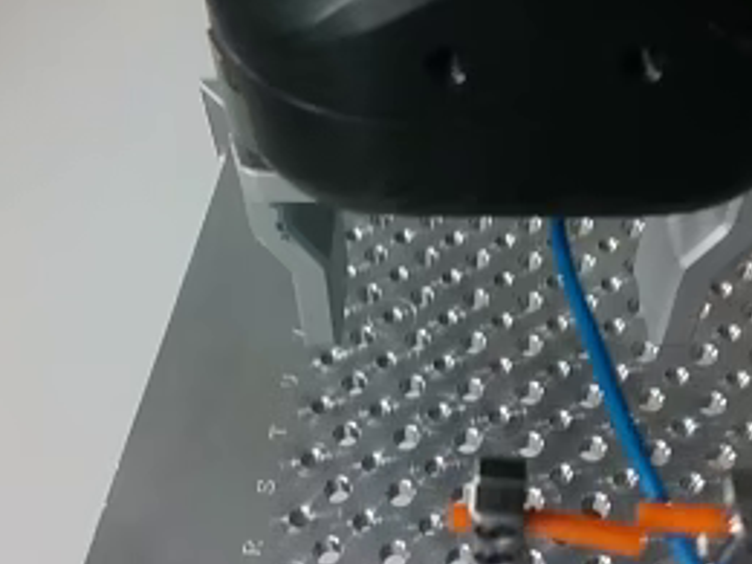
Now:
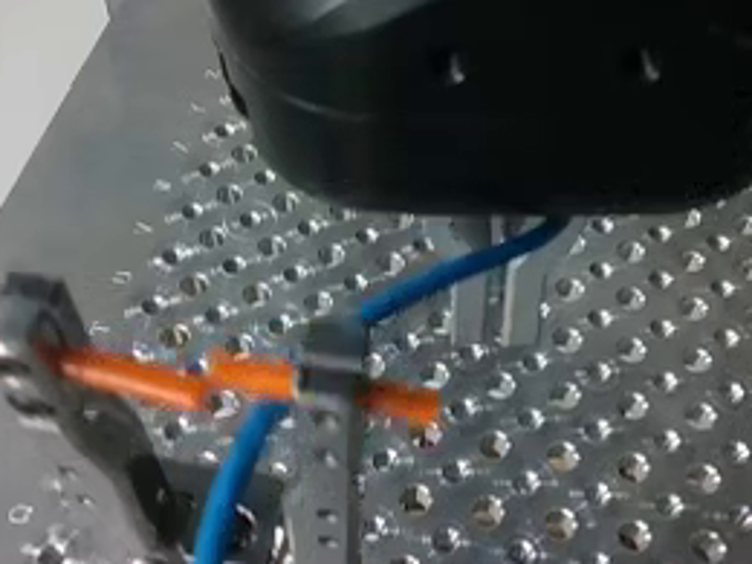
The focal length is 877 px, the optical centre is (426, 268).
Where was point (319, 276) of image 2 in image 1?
[467, 364]
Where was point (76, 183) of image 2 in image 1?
[230, 298]
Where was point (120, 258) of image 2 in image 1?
[282, 365]
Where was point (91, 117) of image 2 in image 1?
[231, 234]
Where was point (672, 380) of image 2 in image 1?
out of view
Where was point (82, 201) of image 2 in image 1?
[238, 314]
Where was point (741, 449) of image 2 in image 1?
out of view
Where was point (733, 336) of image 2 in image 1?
out of view
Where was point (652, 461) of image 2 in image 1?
out of view
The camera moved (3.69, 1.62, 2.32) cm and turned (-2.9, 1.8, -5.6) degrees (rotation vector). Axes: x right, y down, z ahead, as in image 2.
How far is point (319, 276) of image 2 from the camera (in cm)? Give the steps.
Match in image 1: (467, 364)
Lens distortion: small
Without the rotation = (467, 364) rotated by (2.9, -1.8, 5.6) degrees = (432, 321)
Parallax in x = 432 - 319 = 113 px
Pixels from centre = 432 - 426 = 6 px
Depth = (focal length * move right - pixels from centre * move ahead) / parallax = (877 * 3.69 - 6 * 2.32) / 113 = (3236.13 - 13.92) / 113 = 3222.21 / 113 = 28.5 cm
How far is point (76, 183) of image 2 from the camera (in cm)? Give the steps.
Match in image 1: (230, 298)
Lens distortion: small
Without the rotation = (230, 298) rotated by (2.9, -1.8, 5.6) degrees = (201, 233)
Parallax in x = 201 - 76 = 125 px
Pixels from centre = 201 - 426 = -225 px
Depth = (focal length * move right - pixels from centre * move ahead) / parallax = (877 * 3.69 - (-225) * 2.32) / 125 = (3236.13 - (-522)) / 125 = 3758.13 / 125 = 30.1 cm
